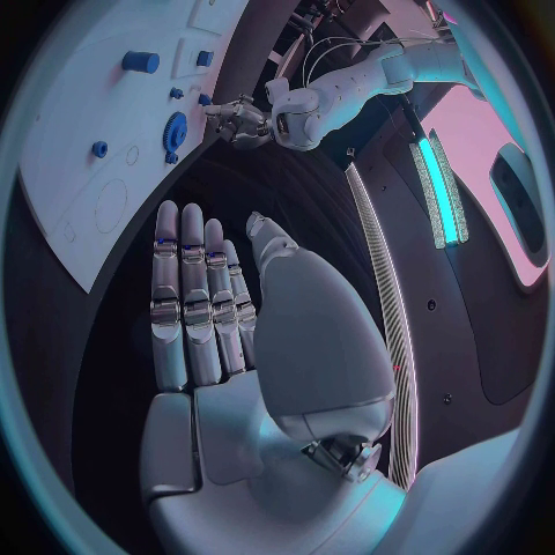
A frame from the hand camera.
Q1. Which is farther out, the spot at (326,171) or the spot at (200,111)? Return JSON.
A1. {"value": "spot at (326,171)"}

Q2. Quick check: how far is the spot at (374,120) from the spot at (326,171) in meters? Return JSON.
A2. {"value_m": 1.39}

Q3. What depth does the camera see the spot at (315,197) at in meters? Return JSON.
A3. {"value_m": 1.24}

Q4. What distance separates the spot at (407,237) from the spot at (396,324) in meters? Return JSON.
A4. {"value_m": 0.73}

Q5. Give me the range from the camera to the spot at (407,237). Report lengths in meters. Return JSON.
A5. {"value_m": 1.22}

